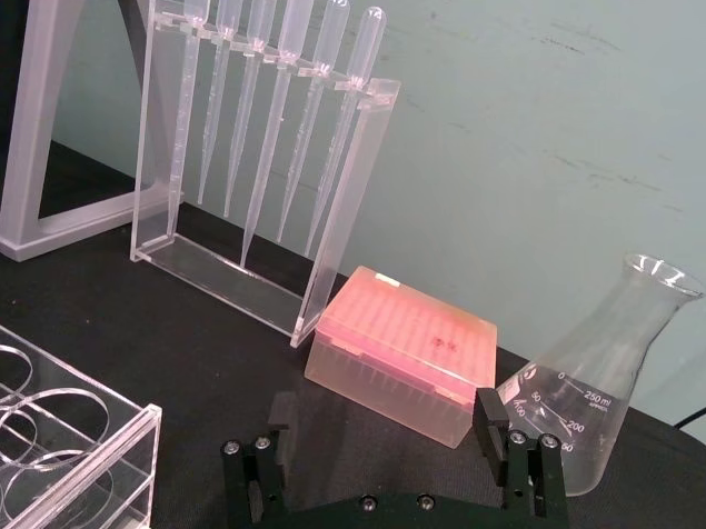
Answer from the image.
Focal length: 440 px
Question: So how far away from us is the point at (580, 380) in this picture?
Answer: around 25.5 centimeters

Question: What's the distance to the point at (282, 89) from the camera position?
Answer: around 27.0 centimeters

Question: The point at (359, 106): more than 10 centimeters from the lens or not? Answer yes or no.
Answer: yes

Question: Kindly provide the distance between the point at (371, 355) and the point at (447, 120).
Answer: around 46.3 centimeters

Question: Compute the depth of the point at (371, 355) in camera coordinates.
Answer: around 27.3 centimeters

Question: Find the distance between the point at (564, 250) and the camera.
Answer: around 66.0 centimeters

